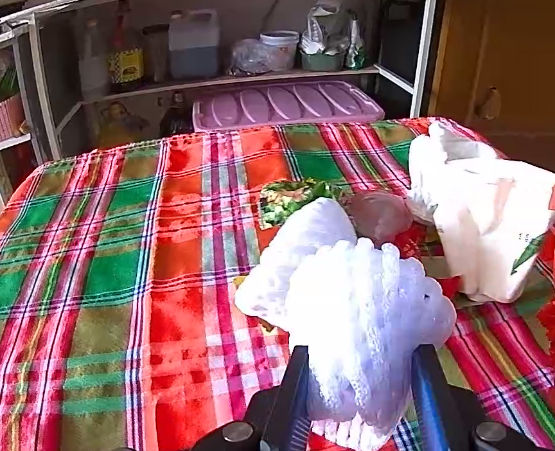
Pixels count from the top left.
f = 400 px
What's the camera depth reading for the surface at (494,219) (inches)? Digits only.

8.4

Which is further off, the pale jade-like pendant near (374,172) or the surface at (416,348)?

Pale jade-like pendant not found.

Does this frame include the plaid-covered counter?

Yes.

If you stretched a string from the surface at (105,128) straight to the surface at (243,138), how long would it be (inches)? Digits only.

39.4

